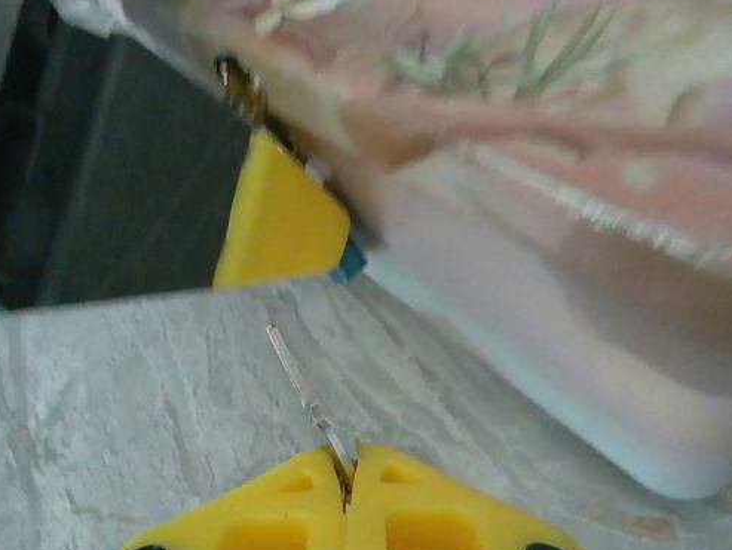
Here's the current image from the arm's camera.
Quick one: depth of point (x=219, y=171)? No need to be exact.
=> around 12cm
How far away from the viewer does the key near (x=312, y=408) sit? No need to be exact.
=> around 21cm
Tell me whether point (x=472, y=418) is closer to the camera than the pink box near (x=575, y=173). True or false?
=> false
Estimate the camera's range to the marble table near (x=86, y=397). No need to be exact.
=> around 27cm
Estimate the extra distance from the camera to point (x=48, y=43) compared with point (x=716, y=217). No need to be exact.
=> around 3cm
